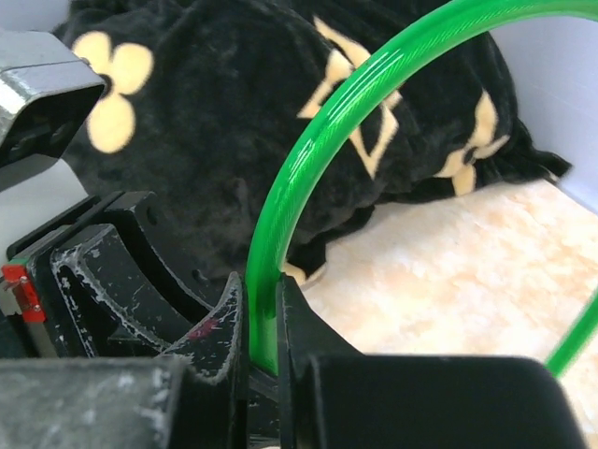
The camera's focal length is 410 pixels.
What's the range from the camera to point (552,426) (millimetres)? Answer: 32 mm, roughly.
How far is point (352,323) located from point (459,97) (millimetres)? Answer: 269 mm or so.
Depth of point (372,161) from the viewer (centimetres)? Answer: Maybe 41.3 cm.
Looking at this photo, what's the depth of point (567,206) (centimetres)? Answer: About 54.5 cm.
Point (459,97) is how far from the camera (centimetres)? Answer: 44.5 cm.
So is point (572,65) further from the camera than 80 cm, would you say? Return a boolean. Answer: false
